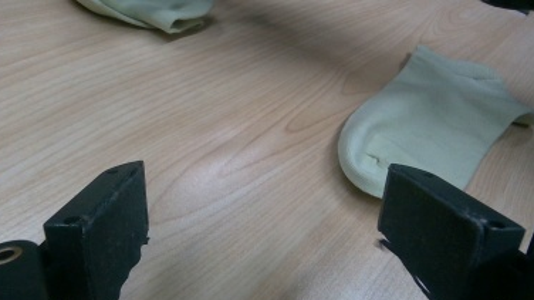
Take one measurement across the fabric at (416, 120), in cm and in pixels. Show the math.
Real size ~ 7.6 cm
Endpoints: (384, 88), (471, 175)
Size in pixels = sqrt((471 - 384)**2 + (175 - 88)**2) = 123 px
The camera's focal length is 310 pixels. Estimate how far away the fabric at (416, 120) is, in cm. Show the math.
Depth = focal length * real size / size in pixels = 310 * 7.6 / 123 = 19.2 cm
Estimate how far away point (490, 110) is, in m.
0.210
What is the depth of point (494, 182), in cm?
17.7
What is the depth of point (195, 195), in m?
0.136
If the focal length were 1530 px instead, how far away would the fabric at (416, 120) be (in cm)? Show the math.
Depth = focal length * real size / size in pixels = 1530 * 7.6 / 123 = 94.5 cm
